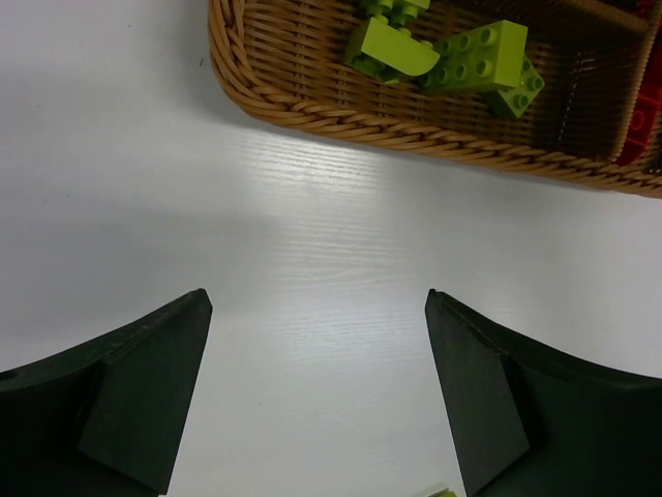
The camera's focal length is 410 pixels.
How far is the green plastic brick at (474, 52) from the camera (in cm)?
21.9
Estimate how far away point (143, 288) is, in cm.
25.6
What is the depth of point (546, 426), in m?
0.068
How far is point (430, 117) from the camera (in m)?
0.282
